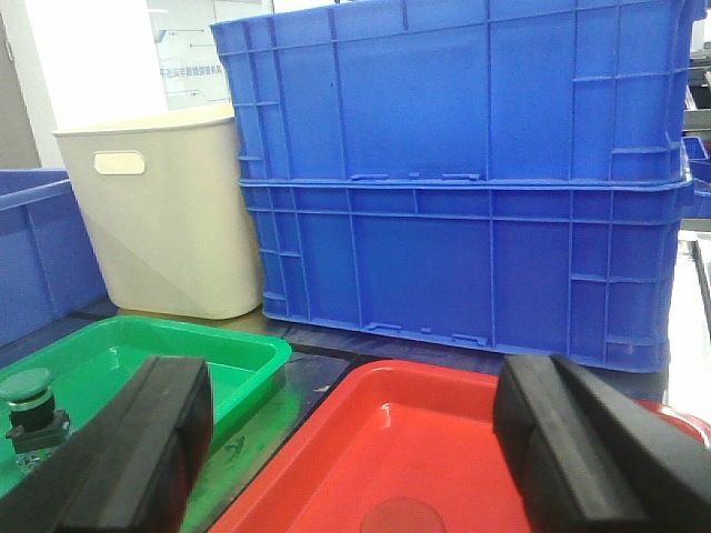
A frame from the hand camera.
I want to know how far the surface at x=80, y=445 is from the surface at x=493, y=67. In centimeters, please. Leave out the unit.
42.8
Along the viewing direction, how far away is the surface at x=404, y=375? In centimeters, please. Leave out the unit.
45.3
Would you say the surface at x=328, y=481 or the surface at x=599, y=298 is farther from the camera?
surface at x=599, y=298
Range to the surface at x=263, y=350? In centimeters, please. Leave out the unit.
52.3
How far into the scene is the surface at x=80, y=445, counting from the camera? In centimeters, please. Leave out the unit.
8.3
